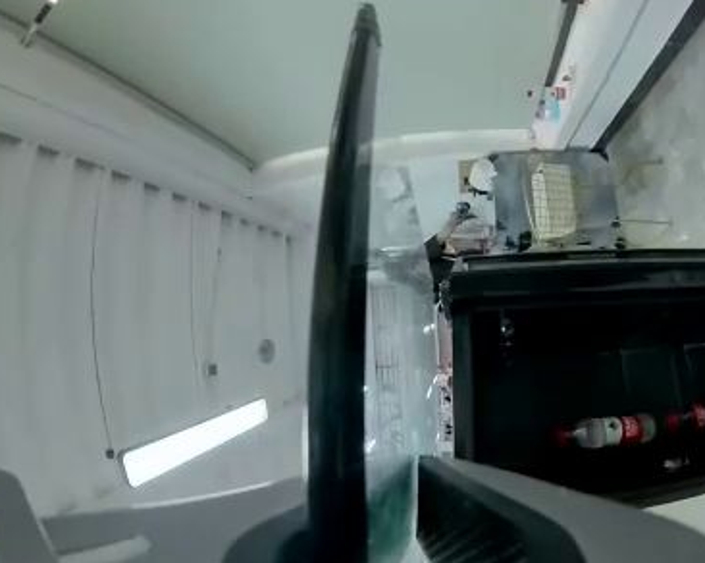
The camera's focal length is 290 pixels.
> How much is the distance from the shelf at pixel (555, 201) to the point at (653, 226)?
Options: 1ft | 2ft | 4ft
2ft
> distance from camera to the shelf at pixel (555, 201) (feet)? No need to be exact.
4ft
> Depth reading at the point at (590, 160)?
Options: 2ft | 3ft | 5ft
5ft
> Distance from camera: which is greater, the point at (638, 211) or the point at (295, 392)?
Options: the point at (638, 211) | the point at (295, 392)
the point at (295, 392)
> Does the point at (653, 226) appear deeper in the image than the point at (264, 407)?
Options: No | Yes
No
